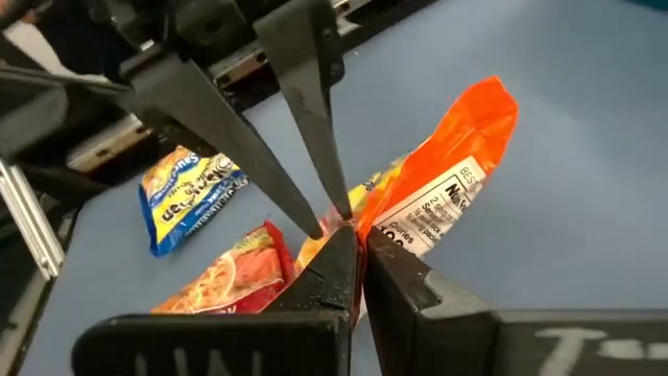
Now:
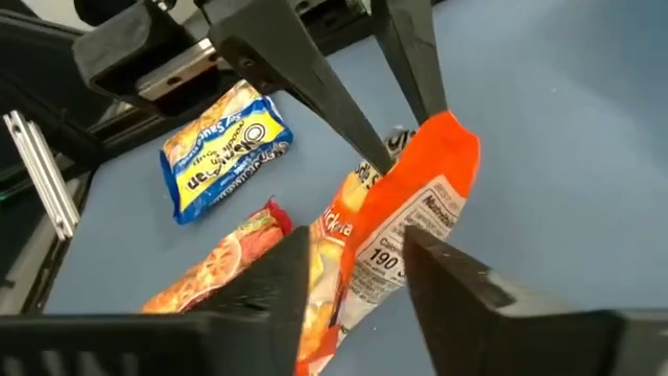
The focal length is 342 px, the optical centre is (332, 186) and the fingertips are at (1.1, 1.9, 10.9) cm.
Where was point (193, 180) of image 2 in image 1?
[167, 212]
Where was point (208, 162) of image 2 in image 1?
[182, 193]
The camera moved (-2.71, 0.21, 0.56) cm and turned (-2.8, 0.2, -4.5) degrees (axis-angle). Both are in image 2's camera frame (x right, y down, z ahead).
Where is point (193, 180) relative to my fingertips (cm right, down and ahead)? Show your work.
Same point in image 1: (167, 212)
Lens distortion: small
Corrected for the turn = (167, 212) rotated by (2.8, -0.2, 4.5) degrees = (165, 182)
Disparity in x = 165 - 193 = -28 px
Pixels from centre = 165 - 332 = -167 px
Depth = (focal length × move right - pixels from centre × move ahead) / disparity = (342 × (-2.71) - (-167) × 0.56) / (-28) = (-926.82 - (-93.52)) / (-28) = -833.3 / (-28) = 29.8 cm
Right of the camera = (x - centre x) × depth / focal length = (193 - 332) × 29.8 / 342 = -12.1 cm
Down from the camera = (y - centre y) × depth / focal length = (180 - 186) × 29.8 / 342 = -0.5 cm
From the fingertips = (right, down, depth) - fingertips = (-12.1, -0.5, 29.8) - (1.1, 1.9, 10.9) = (-13.2, -2.4, 18.9) cm
Is that point where the fingertips would close? no
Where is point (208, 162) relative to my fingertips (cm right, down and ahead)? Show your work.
Same point in image 1: (182, 193)
Lens distortion: small
Corrected for the turn = (182, 193) rotated by (2.8, -0.2, 4.5) degrees = (181, 164)
Disparity in x = 181 - 208 = -27 px
Pixels from centre = 181 - 332 = -151 px
Depth = (focal length × move right - pixels from centre × move ahead) / disparity = (342 × (-2.71) - (-151) × 0.56) / (-27) = (-926.82 - (-84.56)) / (-27) = -842.26 / (-27) = 31.2 cm
Right of the camera ≈ -11.5 cm
Down from the camera ≈ -2.2 cm
From the fingertips = (right, down, depth) - fingertips = (-11.5, -2.2, 31.2) - (1.1, 1.9, 10.9) = (-12.6, -4.1, 20.3) cm
Is that point where the fingertips would close? no
